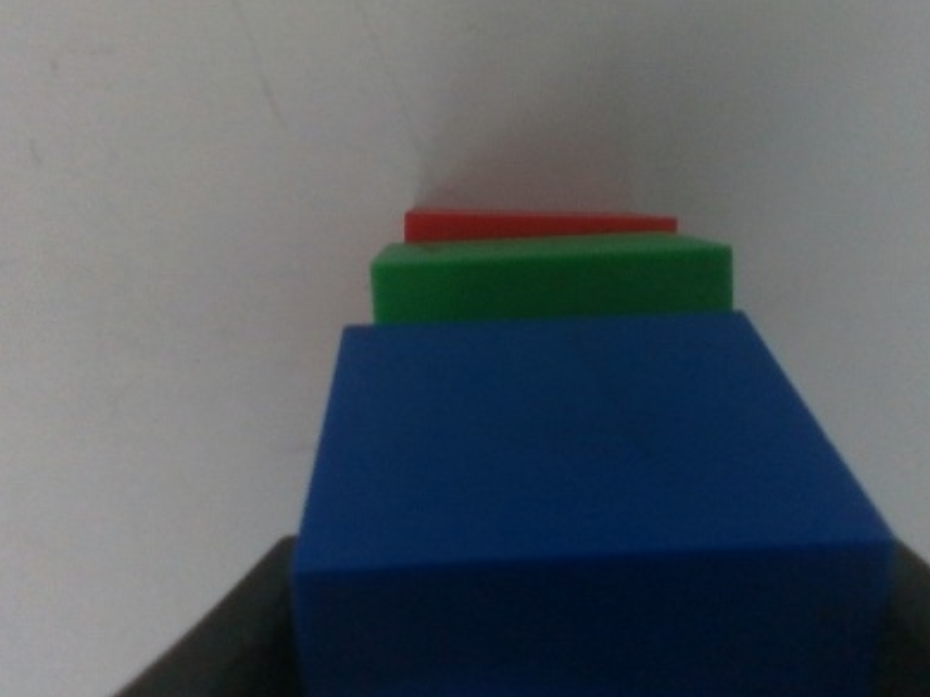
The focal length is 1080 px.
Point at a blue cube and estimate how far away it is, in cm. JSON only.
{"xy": [593, 557], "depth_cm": 10.2}
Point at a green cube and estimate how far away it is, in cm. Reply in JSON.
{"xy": [641, 272], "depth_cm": 18.2}
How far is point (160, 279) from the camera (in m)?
0.236
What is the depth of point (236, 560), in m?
0.248
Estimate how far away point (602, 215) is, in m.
0.237
